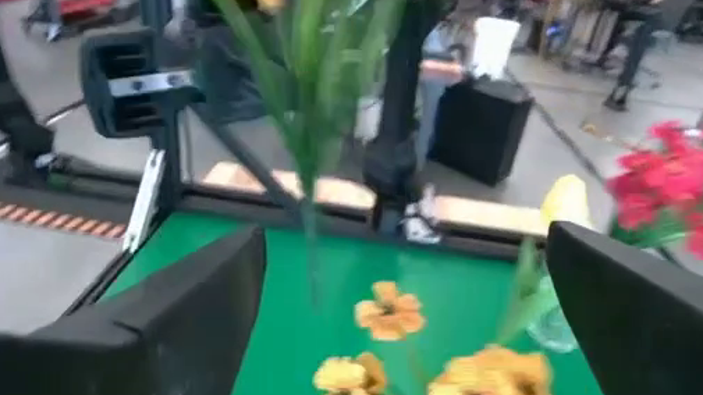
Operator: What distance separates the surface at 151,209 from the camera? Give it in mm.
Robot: about 700 mm
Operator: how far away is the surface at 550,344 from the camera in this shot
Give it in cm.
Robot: about 58.7 cm
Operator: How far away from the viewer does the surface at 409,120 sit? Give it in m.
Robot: about 0.632 m
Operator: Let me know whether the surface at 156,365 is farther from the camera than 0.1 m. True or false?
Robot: false
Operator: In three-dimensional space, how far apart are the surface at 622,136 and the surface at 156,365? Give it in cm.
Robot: about 442.4 cm
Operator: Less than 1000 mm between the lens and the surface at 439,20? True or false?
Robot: true
